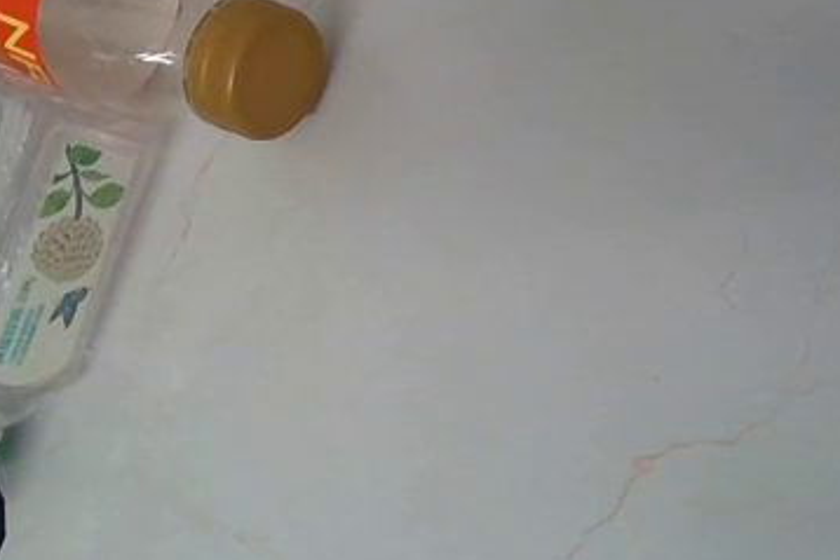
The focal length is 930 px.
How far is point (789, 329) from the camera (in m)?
0.200
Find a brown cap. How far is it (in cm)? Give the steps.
Position in the image: (254, 64)
Edges: (232, 129), (280, 2)
Apparent size = sqrt((280 - 232)**2 + (129 - 2)**2) = 136 px
Actual size ~ 3.8 cm
Distance = focal length * actual size / apparent size = 930 * 3.8 / 136 = 26.0 cm
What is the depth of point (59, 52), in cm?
28.0
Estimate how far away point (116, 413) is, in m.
0.296
